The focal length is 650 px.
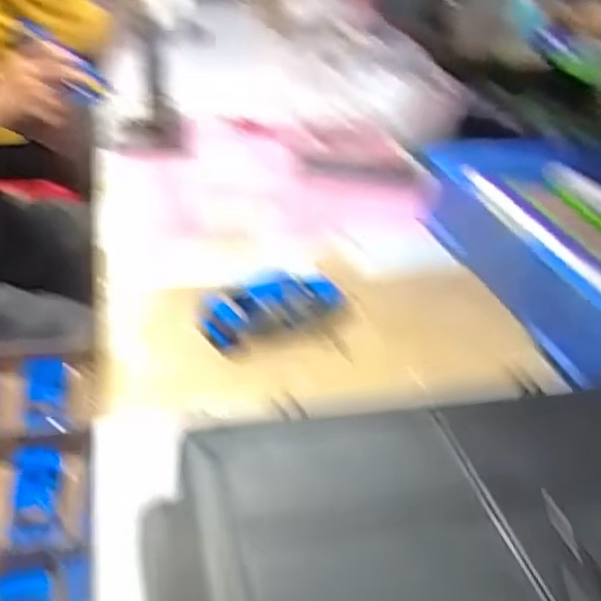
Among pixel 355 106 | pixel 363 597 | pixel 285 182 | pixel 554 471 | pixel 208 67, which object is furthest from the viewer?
pixel 208 67

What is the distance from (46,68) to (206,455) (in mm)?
634

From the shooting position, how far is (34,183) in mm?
1367

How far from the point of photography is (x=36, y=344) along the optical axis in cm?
81.9

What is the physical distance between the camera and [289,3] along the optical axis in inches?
55.25

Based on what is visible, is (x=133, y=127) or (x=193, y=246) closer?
(x=193, y=246)

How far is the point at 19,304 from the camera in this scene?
2.930ft

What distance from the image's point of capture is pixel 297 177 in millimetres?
840

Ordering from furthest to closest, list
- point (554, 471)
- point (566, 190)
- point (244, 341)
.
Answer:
point (566, 190) → point (244, 341) → point (554, 471)

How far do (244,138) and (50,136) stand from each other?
595 millimetres

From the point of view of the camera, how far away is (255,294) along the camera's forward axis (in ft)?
1.837

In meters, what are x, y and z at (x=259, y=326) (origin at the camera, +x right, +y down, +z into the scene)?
(-0.035, 0.022, 0.552)

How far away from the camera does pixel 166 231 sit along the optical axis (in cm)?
70.6

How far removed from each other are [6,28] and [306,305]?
3.403 feet

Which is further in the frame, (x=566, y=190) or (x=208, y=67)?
(x=208, y=67)

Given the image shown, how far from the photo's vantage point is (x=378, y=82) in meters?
0.900

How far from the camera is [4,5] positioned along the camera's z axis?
121.9cm

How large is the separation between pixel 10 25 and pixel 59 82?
1.953ft

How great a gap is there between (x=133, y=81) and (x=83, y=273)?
575 mm

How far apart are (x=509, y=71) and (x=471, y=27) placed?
14.7 cm

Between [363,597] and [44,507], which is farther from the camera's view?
[44,507]

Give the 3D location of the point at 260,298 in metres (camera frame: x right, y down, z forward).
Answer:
(-0.035, -0.002, 0.559)

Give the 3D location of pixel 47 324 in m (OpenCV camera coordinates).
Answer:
(-0.356, 0.034, 0.894)
